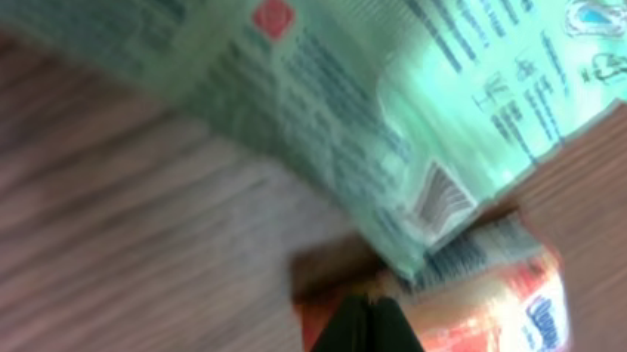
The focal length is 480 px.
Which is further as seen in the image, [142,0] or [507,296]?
[507,296]

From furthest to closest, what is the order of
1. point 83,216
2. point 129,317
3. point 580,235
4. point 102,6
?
point 580,235
point 129,317
point 83,216
point 102,6

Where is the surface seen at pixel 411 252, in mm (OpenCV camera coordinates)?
(25, 19, 120)

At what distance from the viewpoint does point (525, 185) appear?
0.14 metres

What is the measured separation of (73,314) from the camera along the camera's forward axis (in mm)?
126

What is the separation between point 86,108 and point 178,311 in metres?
0.06

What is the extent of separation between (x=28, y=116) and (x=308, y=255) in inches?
2.82

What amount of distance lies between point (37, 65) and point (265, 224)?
0.06 m

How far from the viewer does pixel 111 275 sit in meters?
0.12

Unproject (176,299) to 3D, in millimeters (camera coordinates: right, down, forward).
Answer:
(-35, 32, 132)

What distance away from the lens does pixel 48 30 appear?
0.09 meters

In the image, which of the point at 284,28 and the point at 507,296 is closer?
the point at 284,28

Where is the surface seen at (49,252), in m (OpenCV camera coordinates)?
(-0.057, 0.016, 0.114)

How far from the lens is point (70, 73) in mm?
91

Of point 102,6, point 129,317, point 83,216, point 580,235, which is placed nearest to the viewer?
point 102,6

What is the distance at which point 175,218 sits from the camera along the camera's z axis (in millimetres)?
116

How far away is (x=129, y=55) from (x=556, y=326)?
12.8 centimetres

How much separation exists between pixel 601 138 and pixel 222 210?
0.11 meters

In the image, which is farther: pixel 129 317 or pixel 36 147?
pixel 129 317

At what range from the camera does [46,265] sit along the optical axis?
116 mm

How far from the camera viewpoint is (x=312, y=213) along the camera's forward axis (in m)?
0.12

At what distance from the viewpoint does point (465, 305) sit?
0.405ft

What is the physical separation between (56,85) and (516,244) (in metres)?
0.12
